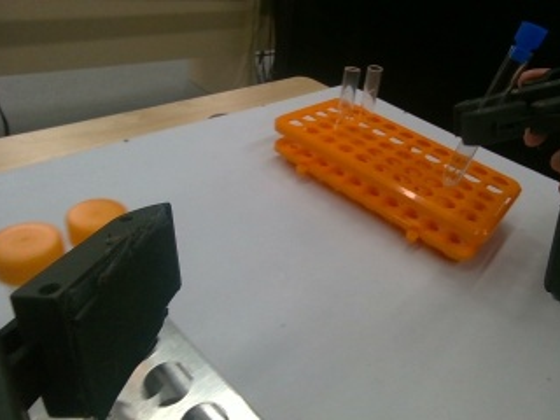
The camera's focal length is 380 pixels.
Depth of the orange rack located at (361, 153) from the viewer? A rough figure will do. Reply in plain English.
=> The depth is 38 cm.
Length of the orange rack located at (361, 153) (longest side)? A rough figure will do. Reply in plain English.
=> My estimate is 24 cm.
How far is the blue cap located at (531, 34) away from the orange cap located at (27, 245)? A rough figure will do. Reply in plain English.
=> Around 27 cm.
depth of the blue cap located at (531, 34)
A rough figure will do. Reply in plain English.
=> Roughly 22 cm from the viewpoint.
Estimate the distance between the camera and the orange cap located at (27, 245). A rough figure will do. Reply in plain English.
=> Estimated at 12 cm.
